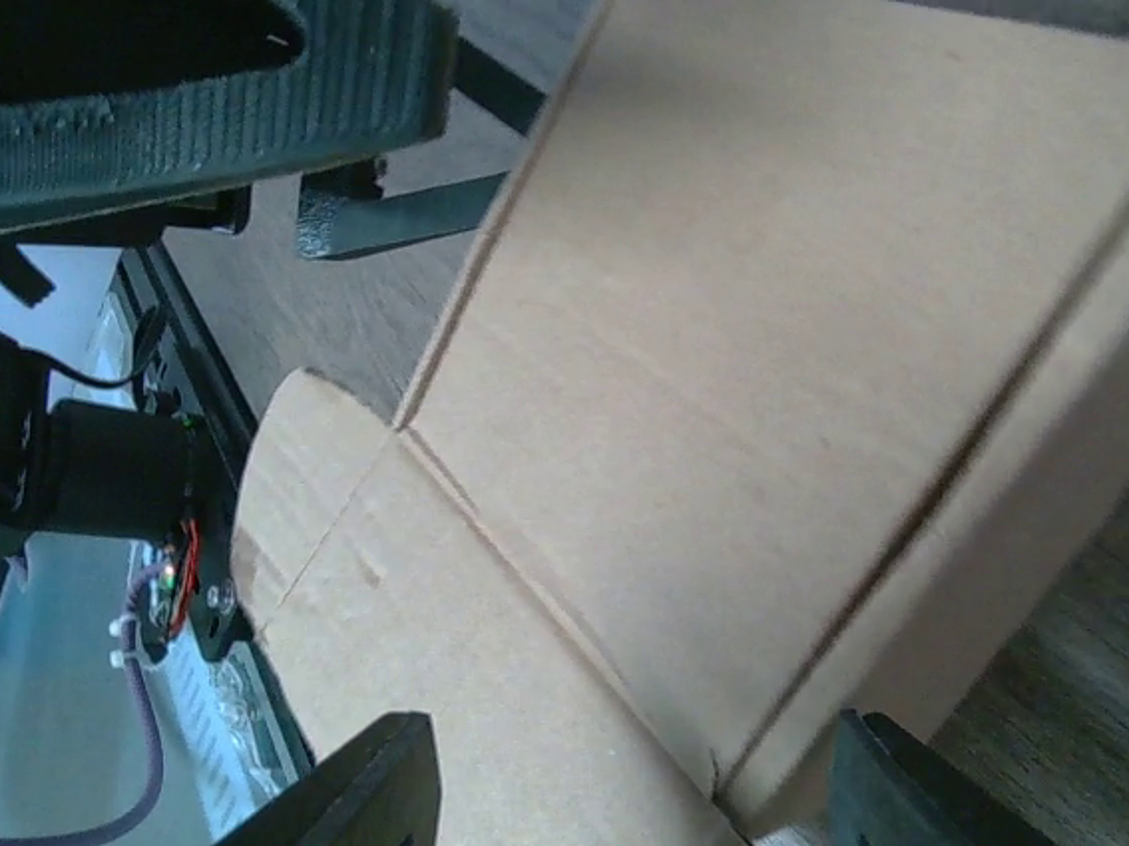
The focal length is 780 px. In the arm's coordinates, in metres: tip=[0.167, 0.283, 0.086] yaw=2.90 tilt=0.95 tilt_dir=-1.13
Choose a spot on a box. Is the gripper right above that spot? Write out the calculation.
Box: pixel (845, 297)
Where the gripper would land: (713, 749)
Gap right in the picture ≈ 0.023 m
Gap up in the picture ≈ 0.060 m
Picture right, in the arm's axes = (cos(yaw), sin(yaw)) = (cos(2.90), sin(2.90)) = (-0.971, 0.239)
Picture up, in the arm's axes = (-sin(yaw), cos(yaw)) = (-0.239, -0.971)
Move = gap right · picture right + gap up · picture up = 0.023 · (-0.971, 0.239) + 0.060 · (-0.239, -0.971) = (-0.037, -0.053) m
New position = tip + move = (0.167, 0.283) + (-0.037, -0.053) = (0.130, 0.230) m
Length of the move = √((-0.037)² + (-0.053)²) = 0.065 m
Lined up (within 0.02 m)? 0.065 ≥ 0.02, so no
